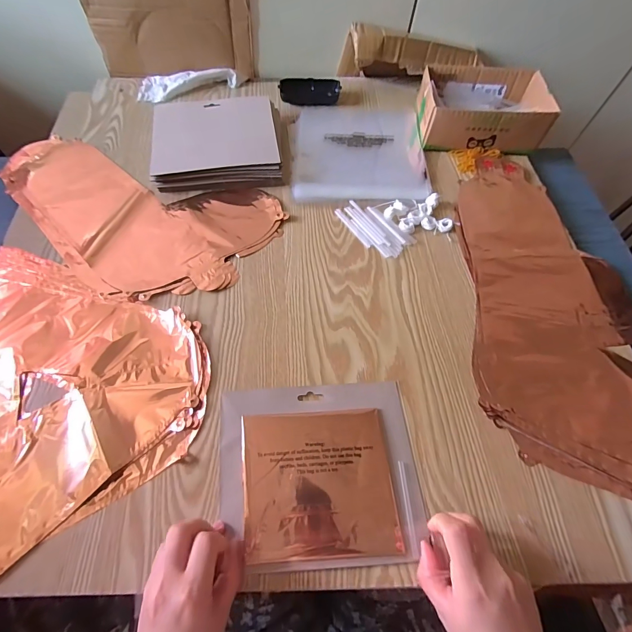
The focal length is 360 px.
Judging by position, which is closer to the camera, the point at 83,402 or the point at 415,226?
the point at 83,402

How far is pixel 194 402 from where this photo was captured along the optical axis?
38.7 centimetres

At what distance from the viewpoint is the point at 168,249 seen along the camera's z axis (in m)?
0.484

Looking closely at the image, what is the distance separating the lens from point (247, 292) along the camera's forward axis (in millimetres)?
463

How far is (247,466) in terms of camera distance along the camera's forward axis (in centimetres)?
35.9

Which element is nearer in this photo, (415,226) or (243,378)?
(243,378)

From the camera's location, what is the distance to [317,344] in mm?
434

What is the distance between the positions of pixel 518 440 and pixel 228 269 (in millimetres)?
387

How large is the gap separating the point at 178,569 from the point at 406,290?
0.377 meters

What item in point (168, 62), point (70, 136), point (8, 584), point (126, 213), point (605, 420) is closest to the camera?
point (8, 584)

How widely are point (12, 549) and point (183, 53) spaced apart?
79.7cm

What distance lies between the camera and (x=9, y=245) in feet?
1.600

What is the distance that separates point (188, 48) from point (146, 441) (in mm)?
703

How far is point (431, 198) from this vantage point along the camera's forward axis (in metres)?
0.544

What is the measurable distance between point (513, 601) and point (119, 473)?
353 mm

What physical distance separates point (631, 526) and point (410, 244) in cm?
36.6

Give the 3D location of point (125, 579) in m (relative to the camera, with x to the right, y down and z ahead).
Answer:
(-0.171, 0.234, 0.315)

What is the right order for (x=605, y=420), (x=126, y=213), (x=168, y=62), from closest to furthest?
1. (x=605, y=420)
2. (x=126, y=213)
3. (x=168, y=62)

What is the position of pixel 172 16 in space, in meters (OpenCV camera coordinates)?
(-0.255, -0.531, 0.595)

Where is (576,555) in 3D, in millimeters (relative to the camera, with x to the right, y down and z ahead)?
(232, 214, 353)

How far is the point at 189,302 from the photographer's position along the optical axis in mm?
451

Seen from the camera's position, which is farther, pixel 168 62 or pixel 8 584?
pixel 168 62

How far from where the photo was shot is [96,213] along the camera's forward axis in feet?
1.657
